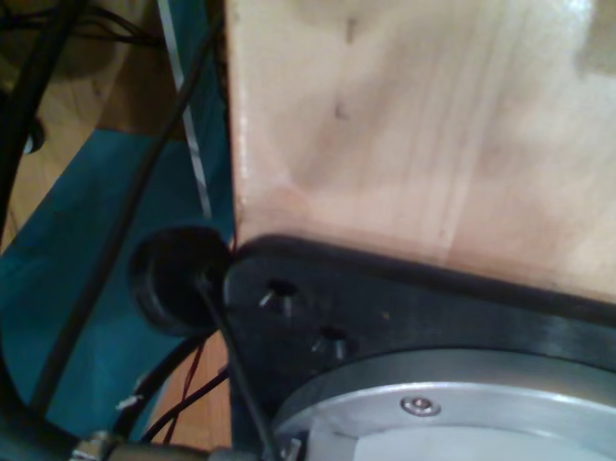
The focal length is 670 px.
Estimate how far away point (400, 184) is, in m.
0.122
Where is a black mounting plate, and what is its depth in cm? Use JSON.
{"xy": [314, 307], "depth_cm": 14.6}
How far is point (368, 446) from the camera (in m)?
0.150
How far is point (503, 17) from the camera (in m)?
0.096
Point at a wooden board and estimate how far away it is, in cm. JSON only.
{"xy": [500, 138], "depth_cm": 11.1}
